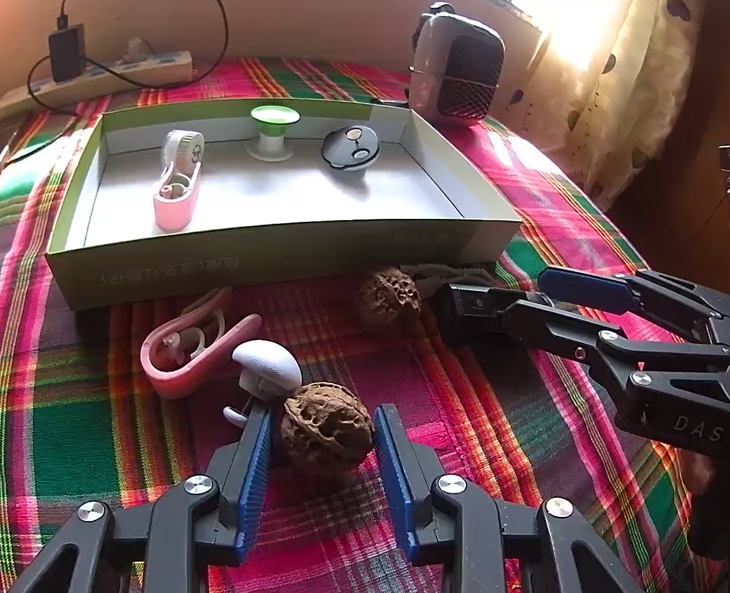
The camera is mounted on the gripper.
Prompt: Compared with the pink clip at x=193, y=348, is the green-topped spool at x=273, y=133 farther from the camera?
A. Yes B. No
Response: A

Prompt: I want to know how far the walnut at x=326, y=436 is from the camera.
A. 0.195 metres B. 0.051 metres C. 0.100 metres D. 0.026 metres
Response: C

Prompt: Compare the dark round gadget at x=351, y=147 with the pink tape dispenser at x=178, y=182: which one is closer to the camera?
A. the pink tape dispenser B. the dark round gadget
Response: A

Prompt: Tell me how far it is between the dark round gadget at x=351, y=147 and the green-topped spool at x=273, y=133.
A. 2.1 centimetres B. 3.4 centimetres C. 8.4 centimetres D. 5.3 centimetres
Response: D

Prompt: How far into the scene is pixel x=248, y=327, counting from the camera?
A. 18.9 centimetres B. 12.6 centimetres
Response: B

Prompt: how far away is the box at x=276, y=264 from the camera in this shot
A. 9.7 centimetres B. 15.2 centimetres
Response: B

